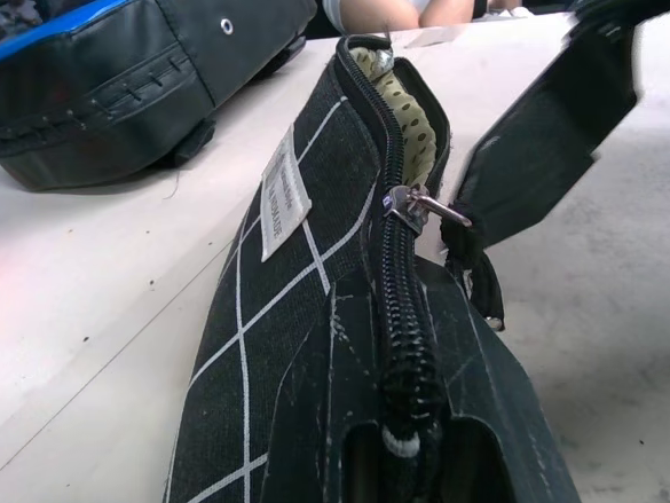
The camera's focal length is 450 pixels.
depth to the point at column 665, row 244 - 182 mm
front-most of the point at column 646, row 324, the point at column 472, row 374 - The point at column 472, row 374
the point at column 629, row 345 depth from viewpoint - 149 mm
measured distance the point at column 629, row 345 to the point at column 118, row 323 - 220 mm
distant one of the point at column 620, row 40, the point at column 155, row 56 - The point at column 155, row 56
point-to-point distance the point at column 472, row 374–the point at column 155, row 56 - 340 mm
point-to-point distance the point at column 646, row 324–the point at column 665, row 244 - 49 mm
